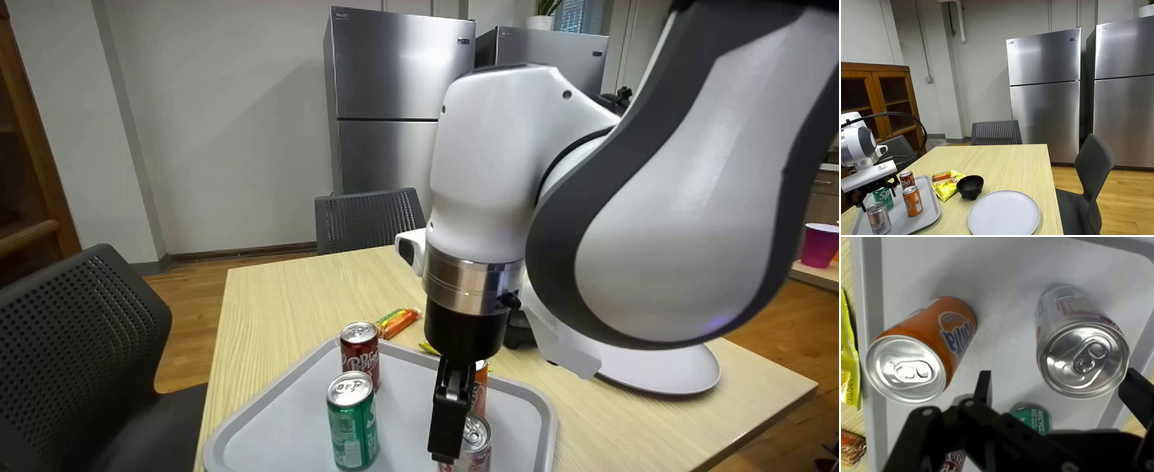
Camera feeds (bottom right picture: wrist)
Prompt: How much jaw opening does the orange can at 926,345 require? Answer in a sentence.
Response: The span of the orange can at 926,345 from edge to edge is 5.4 cm.

